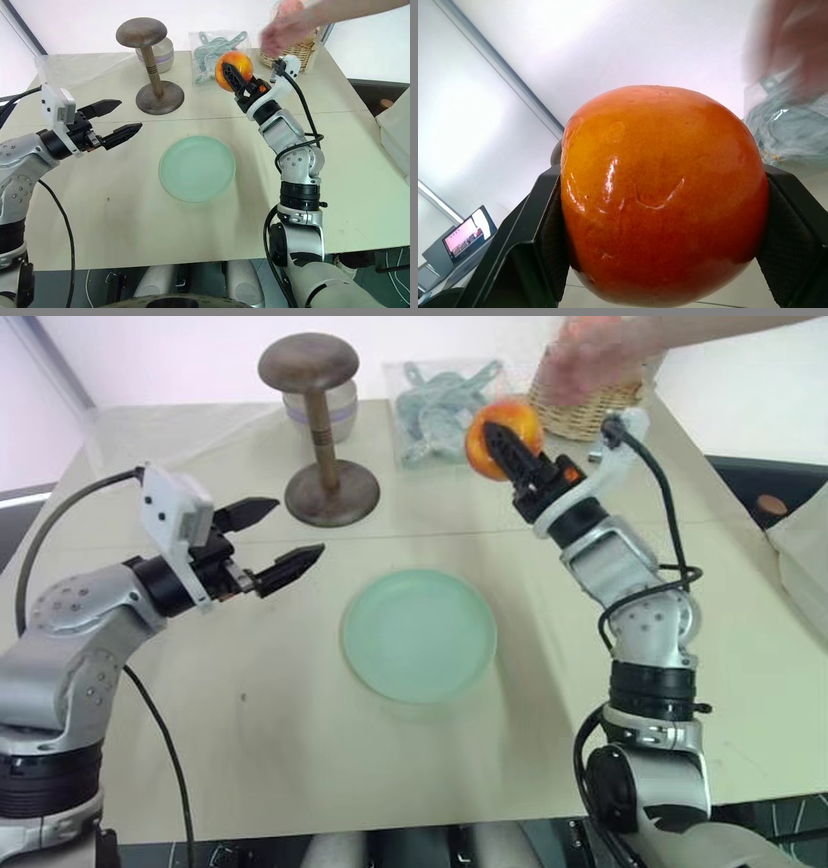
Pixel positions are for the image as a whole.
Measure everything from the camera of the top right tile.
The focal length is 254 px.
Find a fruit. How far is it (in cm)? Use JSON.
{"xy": [661, 193], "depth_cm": 5.9}
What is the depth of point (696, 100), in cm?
7.4
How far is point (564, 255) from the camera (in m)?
0.071
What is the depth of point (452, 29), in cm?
96.8
